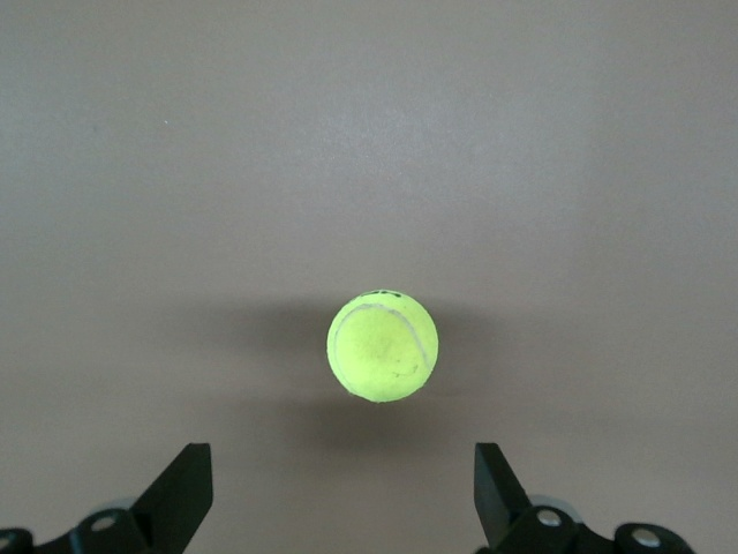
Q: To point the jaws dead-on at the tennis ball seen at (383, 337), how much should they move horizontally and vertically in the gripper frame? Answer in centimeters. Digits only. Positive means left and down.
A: [-1.6, -2.5]
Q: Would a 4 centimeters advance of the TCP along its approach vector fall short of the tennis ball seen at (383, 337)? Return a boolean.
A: true
